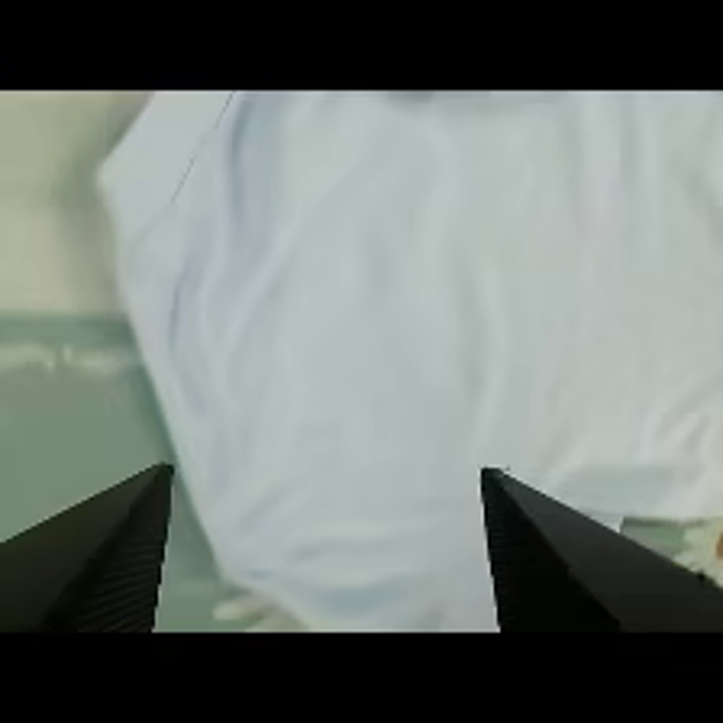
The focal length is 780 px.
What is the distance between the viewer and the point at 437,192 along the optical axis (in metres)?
0.328

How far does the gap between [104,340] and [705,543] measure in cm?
41.7

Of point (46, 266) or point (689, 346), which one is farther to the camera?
point (689, 346)

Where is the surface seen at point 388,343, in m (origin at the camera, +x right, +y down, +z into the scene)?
(0.023, -0.013, 0.341)

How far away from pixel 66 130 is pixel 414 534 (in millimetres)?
244

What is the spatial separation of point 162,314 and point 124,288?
17 mm

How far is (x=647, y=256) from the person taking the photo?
0.395 meters

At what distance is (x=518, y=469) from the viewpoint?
0.404 metres

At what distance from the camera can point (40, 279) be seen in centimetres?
26.3

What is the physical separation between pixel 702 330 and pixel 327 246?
241mm

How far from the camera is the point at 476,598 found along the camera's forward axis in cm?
42.7

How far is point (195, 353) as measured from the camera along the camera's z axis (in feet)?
0.988

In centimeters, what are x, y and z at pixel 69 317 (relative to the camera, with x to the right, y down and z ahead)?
(-9.4, -2.0, 27.3)

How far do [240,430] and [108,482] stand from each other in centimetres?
5.6

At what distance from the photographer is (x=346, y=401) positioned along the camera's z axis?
0.341 meters

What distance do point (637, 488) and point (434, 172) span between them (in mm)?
242

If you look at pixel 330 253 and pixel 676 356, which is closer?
pixel 330 253

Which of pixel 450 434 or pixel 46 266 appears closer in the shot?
pixel 46 266

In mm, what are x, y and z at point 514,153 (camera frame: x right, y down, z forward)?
(78, -97, 340)

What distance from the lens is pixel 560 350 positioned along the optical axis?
0.389 m

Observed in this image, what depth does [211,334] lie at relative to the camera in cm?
30.2
